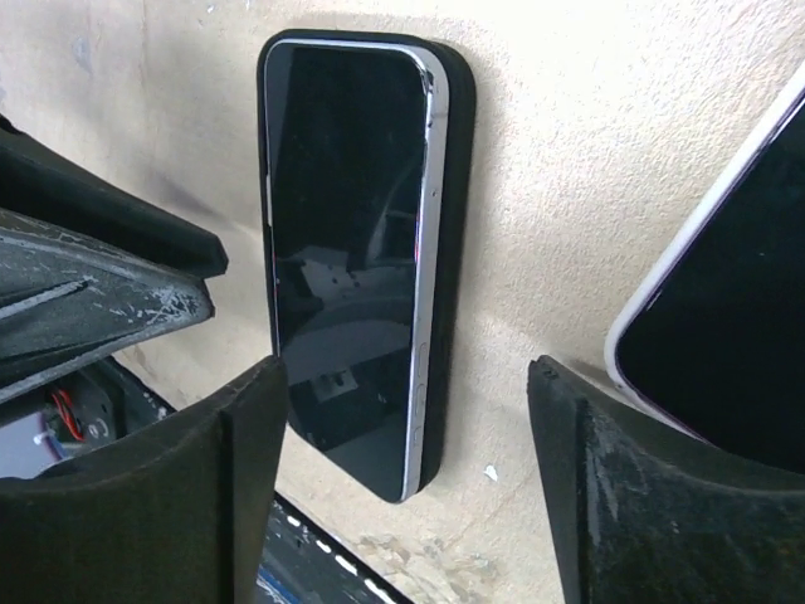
Question: Project the fingertip-to-black phone case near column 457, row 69 vector onto the approach axis: how long is it? Use millimeters. Format: JSON
Answer: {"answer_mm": 52}

Question: What's the lateral misalignment of the black phone case relative to the jaws? Use millimeters. Format: JSON Use signs: + is right.
Answer: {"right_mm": 13}

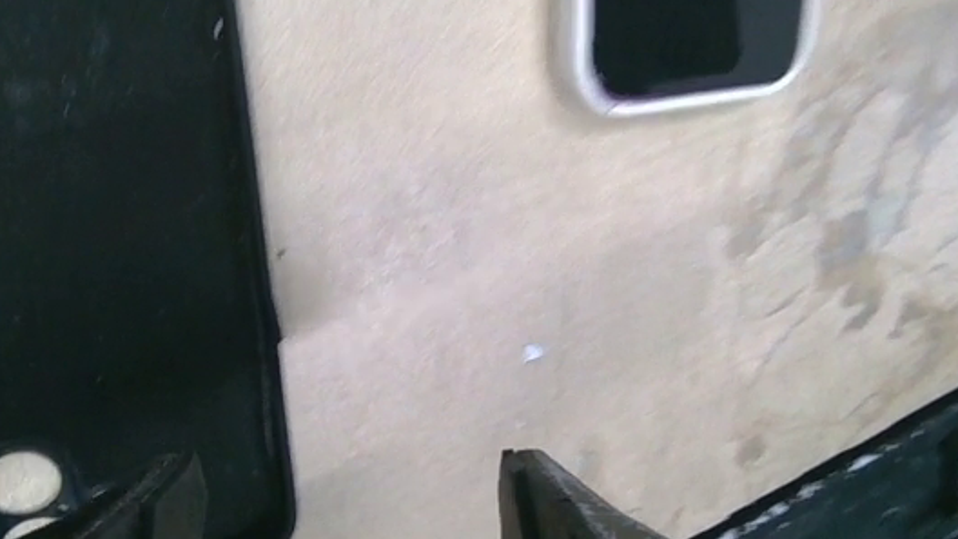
Question: Project the fingertip-to-black phone case near column 11, row 24 vector onto the approach axis: how long is it? Use millimeters. Format: JSON
Answer: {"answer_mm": 56}

Question: What's the lateral misalignment of the black phone case near column 11, row 24 relative to the jaws? Use millimeters. Format: JSON Positive means right.
Answer: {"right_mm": -62}

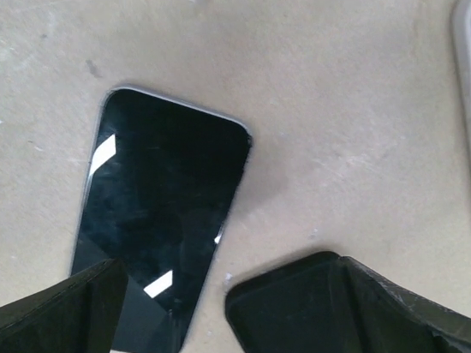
Question: Project the fingertip-to-phone near column 173, row 147 vector onto the approach axis: how long is it? Use millimeters. Format: JSON
Answer: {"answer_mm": 52}

Question: What's the lateral misalignment of the phone near column 173, row 147 relative to the jaws? Use millimeters. Format: JSON Count right as positive.
Answer: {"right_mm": -27}

